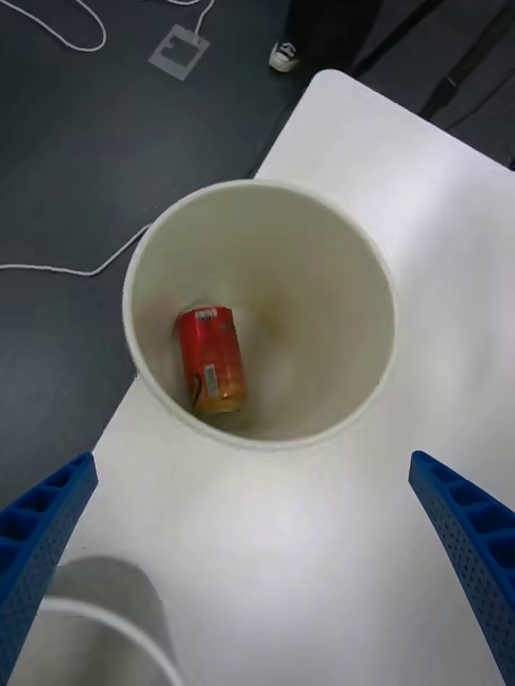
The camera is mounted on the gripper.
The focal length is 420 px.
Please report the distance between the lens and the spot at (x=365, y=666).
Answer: ~47.3 centimetres.
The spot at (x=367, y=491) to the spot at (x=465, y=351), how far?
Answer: ~25.6 centimetres.
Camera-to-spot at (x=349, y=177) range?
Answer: ~65.7 centimetres.
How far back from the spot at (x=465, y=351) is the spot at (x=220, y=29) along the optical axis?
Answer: ~114.1 centimetres.
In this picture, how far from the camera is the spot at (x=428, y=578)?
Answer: ~51.6 centimetres.
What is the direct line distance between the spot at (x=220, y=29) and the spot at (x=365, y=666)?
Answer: ~214.0 centimetres.
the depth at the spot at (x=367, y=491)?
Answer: ~52.8 centimetres.
